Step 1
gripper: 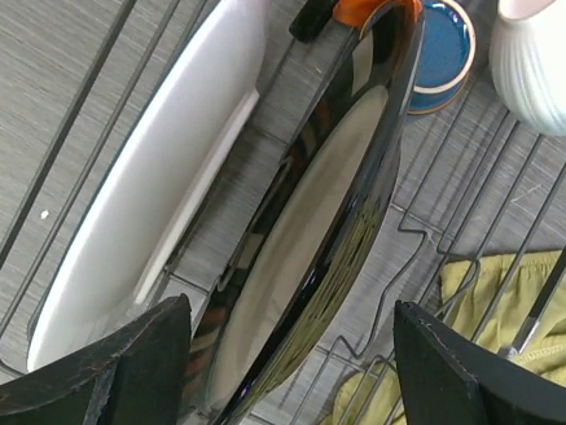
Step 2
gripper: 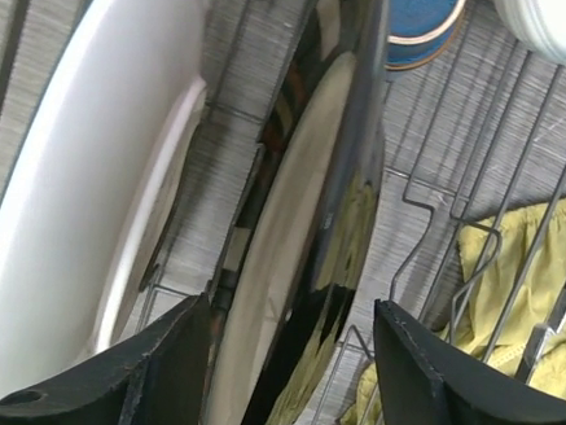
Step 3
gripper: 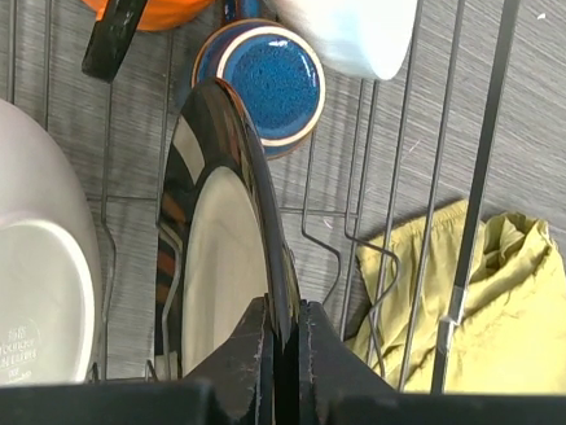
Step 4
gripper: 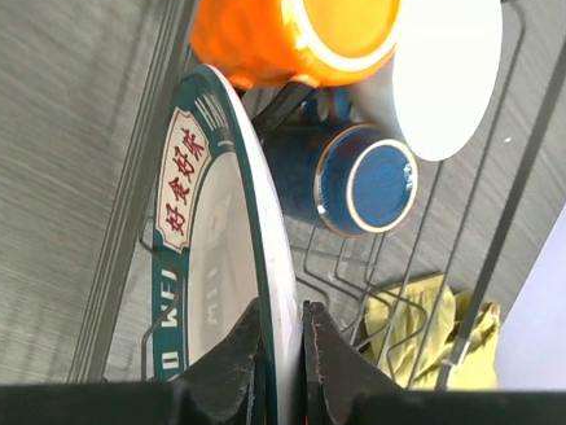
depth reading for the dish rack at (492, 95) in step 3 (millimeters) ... 269
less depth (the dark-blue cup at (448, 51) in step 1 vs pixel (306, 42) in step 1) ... dark-blue cup at (448, 51) in step 1
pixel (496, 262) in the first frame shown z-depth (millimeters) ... 359
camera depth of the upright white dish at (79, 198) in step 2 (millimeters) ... 121
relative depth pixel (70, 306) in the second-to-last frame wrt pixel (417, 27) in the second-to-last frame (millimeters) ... -127
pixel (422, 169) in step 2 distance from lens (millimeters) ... 317
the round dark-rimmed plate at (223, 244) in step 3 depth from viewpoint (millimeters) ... 212
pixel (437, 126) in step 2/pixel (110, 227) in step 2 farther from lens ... pixel (437, 126) in step 2
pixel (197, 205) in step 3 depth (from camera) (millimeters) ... 238
